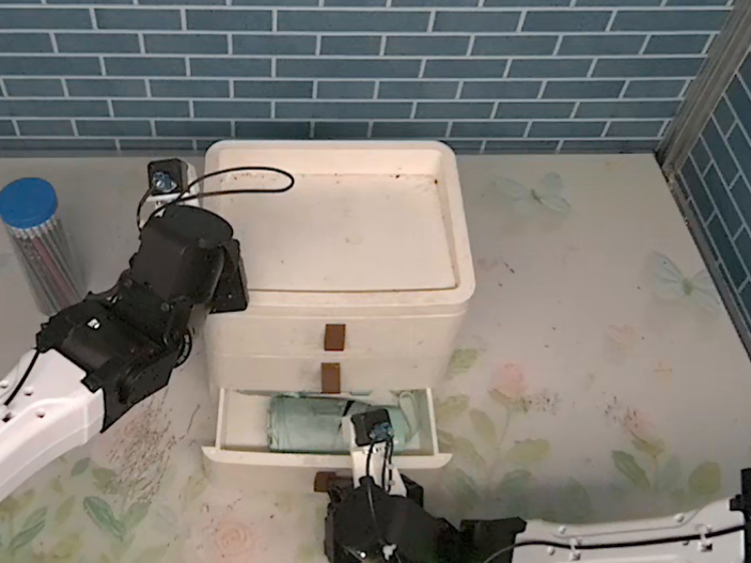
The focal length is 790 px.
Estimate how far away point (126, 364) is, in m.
0.547
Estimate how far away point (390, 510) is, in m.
0.640
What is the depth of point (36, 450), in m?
0.504
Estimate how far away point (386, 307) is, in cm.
76.5
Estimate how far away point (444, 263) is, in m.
0.805
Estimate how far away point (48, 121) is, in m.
1.231
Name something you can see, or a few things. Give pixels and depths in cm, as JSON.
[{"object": "white bottom drawer", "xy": [245, 425], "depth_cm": 94.2}, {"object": "blue-lid clear straw canister", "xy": [29, 204], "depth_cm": 90.3}, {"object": "white plastic drawer cabinet", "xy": [357, 252], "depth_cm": 81.4}]
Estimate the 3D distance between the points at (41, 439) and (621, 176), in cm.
103.3
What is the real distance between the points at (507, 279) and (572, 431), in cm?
23.1
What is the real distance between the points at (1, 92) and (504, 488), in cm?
88.6
